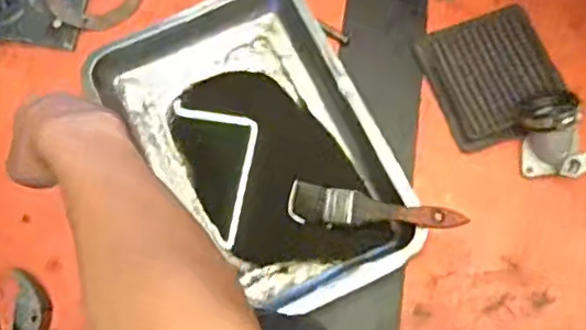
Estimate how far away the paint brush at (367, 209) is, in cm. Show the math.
Edges: (289, 194), (463, 225)
True size parallel to the image plane ~ 17.2 cm
Size in the image = sqrt((463 - 289)**2 + (225 - 194)**2) = 177 px
Focal length ~ 670 px
Distance = focal length * true size / size in the image = 670 * 17.2 / 177 = 65.1 cm
